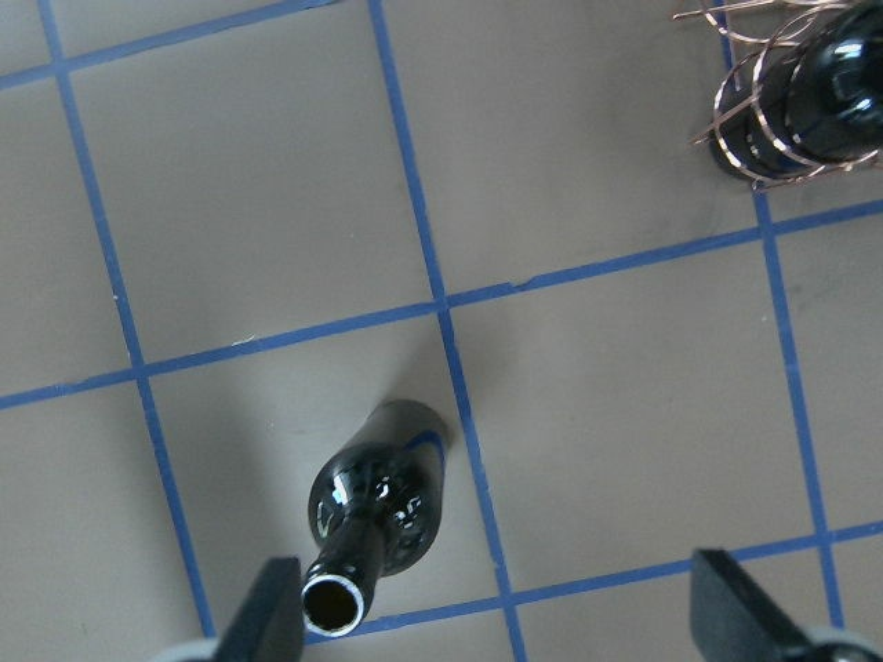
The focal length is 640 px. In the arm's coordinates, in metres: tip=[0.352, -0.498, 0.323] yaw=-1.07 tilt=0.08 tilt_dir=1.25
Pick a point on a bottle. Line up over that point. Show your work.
Bottle: pixel (375, 495)
Where the gripper would land: (486, 393)
Error right in the image ≈ -0.057 m
Error up in the image ≈ -0.029 m
Image right, in the arm's axes = (cos(yaw), sin(yaw)) = (cos(-1.07), sin(-1.07)) = (0.480, -0.877)
Image up, in the arm's axes = (-sin(yaw), cos(yaw)) = (0.877, 0.480)
Move = error right × image right + error up × image up = -0.057 × (0.480, -0.877) + (-0.029) × (0.877, 0.480) = (-0.053, 0.036) m
New position = tip + move = (0.352, -0.498) + (-0.053, 0.036) = (0.299, -0.462) m
Length of the move = √((-0.053)² + 0.036²) = 0.064 m
Lined up before moving (within 0.02 m)? 0.064 ≥ 0.02, so no
